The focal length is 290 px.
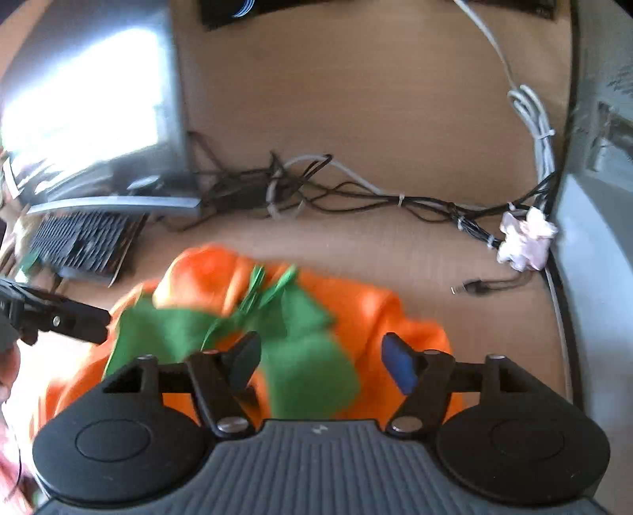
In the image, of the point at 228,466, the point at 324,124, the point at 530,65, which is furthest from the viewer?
the point at 324,124

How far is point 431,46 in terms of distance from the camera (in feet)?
0.91

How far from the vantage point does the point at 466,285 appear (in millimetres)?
303

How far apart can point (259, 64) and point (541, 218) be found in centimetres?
43.4

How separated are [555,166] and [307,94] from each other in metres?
0.35

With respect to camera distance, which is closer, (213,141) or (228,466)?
(228,466)

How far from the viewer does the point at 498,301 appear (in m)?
0.28

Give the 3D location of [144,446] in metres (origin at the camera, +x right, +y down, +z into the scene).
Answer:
(-0.035, 0.037, 0.044)

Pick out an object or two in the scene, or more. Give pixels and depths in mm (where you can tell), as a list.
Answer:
- pale crumpled wad (522, 242): 292 mm
- monitor (91, 119)
- keyboard (79, 242): 386 mm

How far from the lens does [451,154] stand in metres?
0.37

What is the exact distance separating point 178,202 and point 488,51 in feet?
1.35

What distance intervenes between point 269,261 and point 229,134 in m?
0.25

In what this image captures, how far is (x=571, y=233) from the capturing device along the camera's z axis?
23.3 centimetres

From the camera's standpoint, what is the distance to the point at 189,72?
0.40 meters

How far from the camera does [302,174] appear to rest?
455mm

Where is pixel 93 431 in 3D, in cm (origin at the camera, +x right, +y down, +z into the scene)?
(-4.9, 3.6, 4.3)

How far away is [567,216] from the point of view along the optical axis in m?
0.24

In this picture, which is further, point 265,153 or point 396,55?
point 265,153
